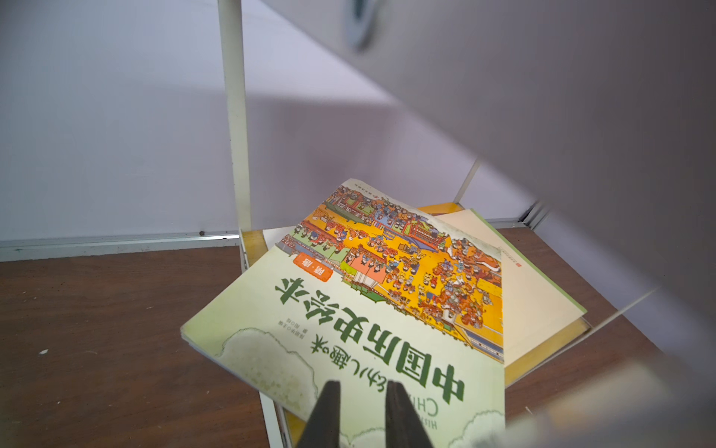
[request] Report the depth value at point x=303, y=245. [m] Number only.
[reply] 0.202
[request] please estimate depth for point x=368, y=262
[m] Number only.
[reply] 0.203
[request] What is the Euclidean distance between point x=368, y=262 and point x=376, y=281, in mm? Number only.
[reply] 17
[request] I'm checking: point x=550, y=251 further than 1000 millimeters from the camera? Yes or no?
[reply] No.
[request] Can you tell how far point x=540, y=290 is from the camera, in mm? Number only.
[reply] 231
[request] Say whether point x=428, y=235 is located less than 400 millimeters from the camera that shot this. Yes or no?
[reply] Yes.
